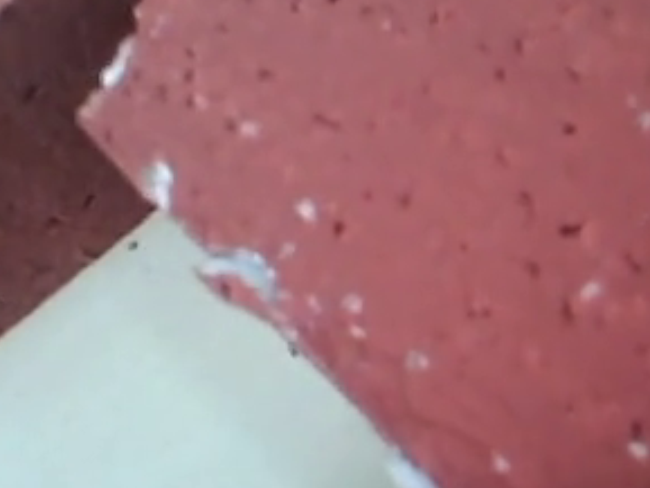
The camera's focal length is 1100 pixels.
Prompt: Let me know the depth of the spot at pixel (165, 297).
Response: Approx. 16.3 cm.

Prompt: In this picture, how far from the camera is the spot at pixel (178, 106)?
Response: Approx. 11.2 cm.

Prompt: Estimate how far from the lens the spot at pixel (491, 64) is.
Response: Approx. 10.5 cm.

